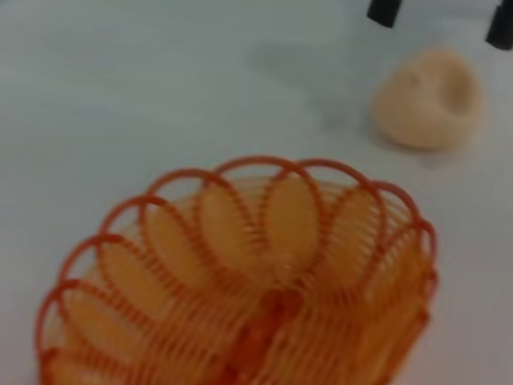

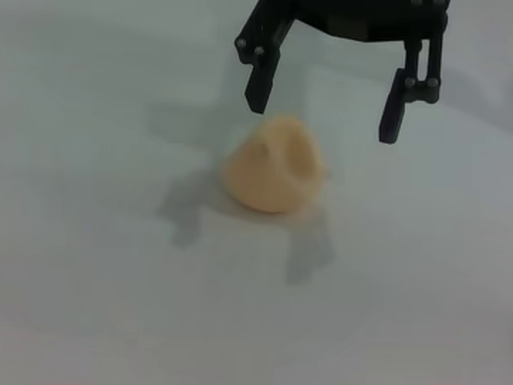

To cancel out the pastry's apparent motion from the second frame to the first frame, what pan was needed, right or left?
right
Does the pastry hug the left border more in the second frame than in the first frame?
yes
